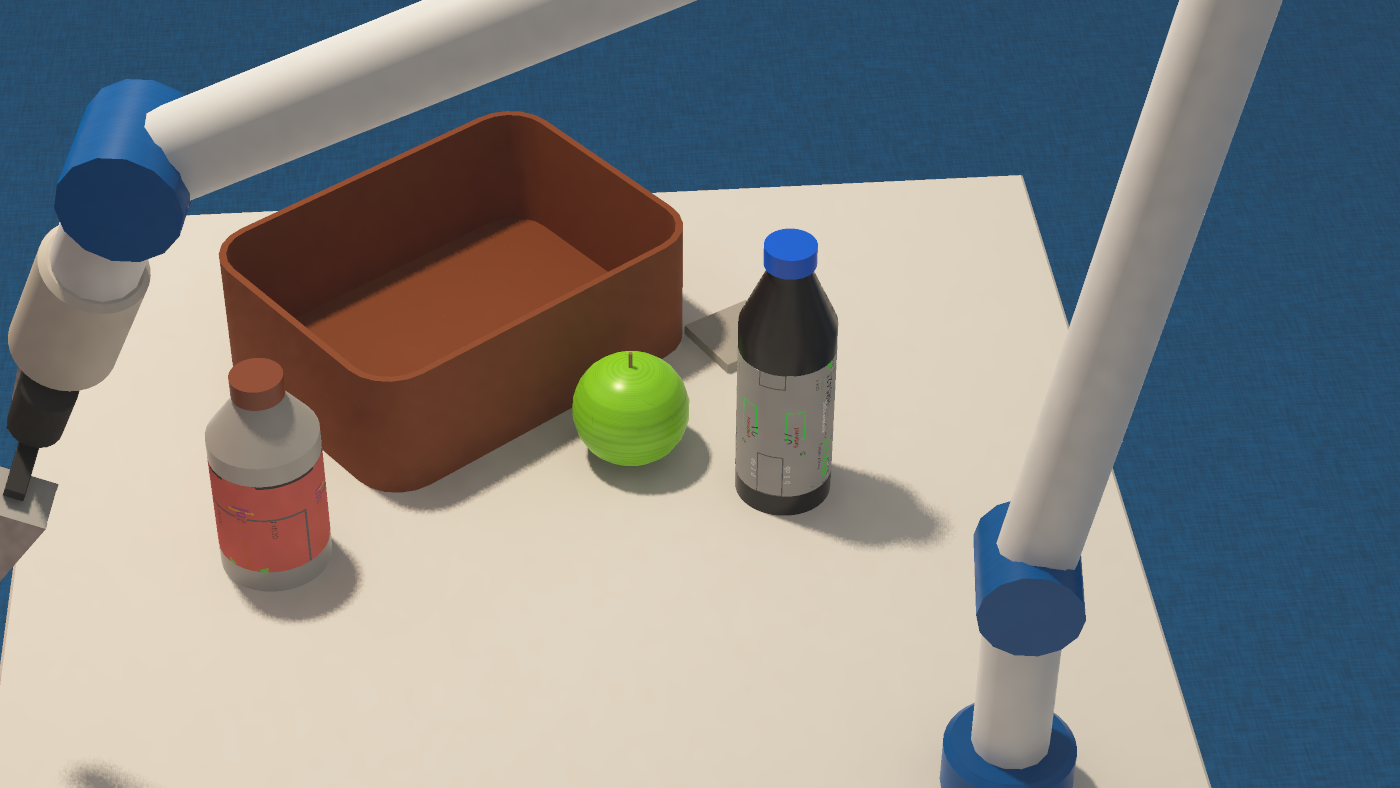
Query: What's the depth to the bin at pixel (449, 284)? No need to be exact.
Result: ~1.8 m
Query: What's the depth to the bottle at pixel (786, 381)? No need to be exact.
Result: ~1.6 m
Query: Now find how far the bottle at pixel (786, 381) is from the bin at pixel (449, 284). No need to be exact.
Result: ~0.3 m
